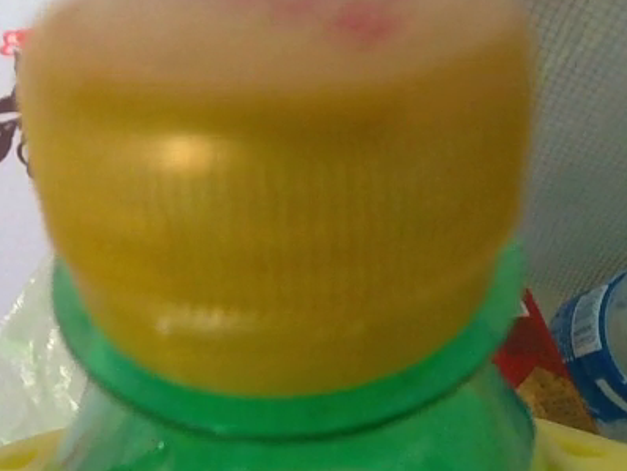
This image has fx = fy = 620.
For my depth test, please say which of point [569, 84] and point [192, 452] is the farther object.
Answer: Point [569, 84]
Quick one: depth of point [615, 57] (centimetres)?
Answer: 19.4 cm
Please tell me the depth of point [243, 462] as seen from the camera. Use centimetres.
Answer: 6.7 cm
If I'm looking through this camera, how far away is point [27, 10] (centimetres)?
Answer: 28.2 cm
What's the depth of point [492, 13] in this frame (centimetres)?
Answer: 19.2 cm
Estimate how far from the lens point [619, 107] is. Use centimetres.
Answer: 20.9 cm
